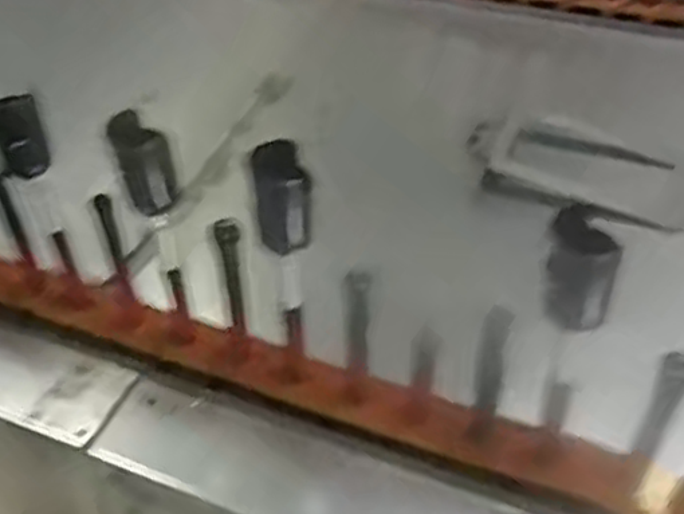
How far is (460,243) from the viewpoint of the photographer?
0.759m

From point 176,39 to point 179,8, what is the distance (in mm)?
43

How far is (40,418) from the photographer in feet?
2.345

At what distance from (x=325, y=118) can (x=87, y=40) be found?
41.6cm

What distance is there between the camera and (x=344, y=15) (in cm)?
109.7

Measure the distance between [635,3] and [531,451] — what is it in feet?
2.083

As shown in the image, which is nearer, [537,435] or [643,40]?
[537,435]

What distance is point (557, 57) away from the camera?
1089mm

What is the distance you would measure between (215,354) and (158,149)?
206mm

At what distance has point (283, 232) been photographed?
1.854 feet

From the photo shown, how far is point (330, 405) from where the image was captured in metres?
0.696

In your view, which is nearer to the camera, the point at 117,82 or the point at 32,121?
the point at 32,121

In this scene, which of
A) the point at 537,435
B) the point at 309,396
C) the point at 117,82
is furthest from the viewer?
the point at 117,82

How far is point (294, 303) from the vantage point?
0.633 meters

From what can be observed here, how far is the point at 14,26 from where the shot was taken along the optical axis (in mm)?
1296

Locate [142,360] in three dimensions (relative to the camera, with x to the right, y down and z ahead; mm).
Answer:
(-171, 89, 744)

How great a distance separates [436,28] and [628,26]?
0.226 metres

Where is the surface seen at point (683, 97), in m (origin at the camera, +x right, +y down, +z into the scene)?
(0.409, -0.192, 1.071)

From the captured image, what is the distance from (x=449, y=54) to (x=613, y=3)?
0.651 feet

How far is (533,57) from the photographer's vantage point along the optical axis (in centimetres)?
109.4

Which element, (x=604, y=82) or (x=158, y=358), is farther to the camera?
(x=604, y=82)

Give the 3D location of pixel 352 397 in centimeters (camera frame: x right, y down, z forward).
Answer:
(0.7, 11.0, 68.1)

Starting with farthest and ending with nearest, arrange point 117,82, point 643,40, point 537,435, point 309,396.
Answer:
point 117,82 > point 643,40 > point 309,396 > point 537,435
